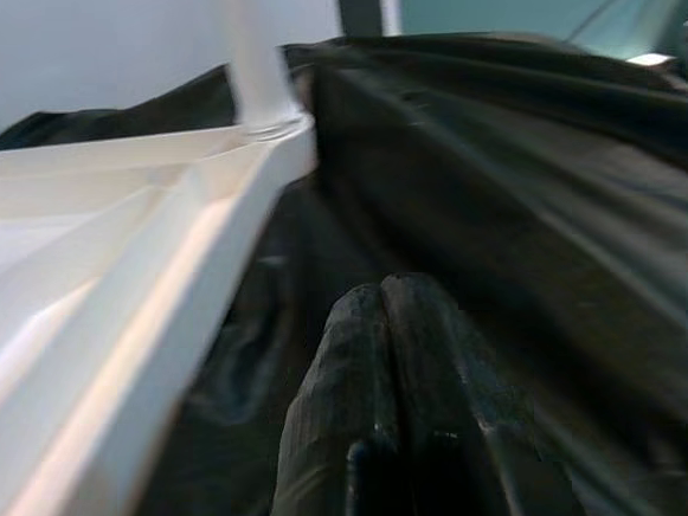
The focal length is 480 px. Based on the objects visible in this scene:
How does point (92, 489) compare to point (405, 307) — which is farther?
point (92, 489)

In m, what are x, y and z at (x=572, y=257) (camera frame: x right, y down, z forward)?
(0.086, 0.000, 0.180)

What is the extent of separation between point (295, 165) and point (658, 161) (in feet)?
0.650

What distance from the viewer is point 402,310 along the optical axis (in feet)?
0.251

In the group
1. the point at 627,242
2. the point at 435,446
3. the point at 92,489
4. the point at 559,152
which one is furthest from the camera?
the point at 559,152

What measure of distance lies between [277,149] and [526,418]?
240mm

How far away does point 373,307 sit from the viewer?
3.15 inches

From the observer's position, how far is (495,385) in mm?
64

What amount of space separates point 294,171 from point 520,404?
25.3 centimetres

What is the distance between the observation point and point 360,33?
58.4 cm

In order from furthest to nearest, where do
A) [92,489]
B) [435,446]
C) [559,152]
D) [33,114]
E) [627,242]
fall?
[33,114] > [559,152] > [627,242] > [92,489] > [435,446]

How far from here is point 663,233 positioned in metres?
0.194

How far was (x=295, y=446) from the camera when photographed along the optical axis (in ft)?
0.200

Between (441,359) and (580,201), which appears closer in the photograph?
(441,359)

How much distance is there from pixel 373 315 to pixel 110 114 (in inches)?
18.39

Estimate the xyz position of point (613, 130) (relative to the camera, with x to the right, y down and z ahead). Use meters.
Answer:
(0.150, -0.071, 0.264)

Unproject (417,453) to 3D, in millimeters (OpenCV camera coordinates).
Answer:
(9, 25, 60)

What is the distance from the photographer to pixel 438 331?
0.230 ft

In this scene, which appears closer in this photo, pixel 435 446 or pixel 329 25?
pixel 435 446

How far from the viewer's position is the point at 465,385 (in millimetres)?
63

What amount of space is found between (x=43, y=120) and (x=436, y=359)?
0.525 meters

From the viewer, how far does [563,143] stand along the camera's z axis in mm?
267
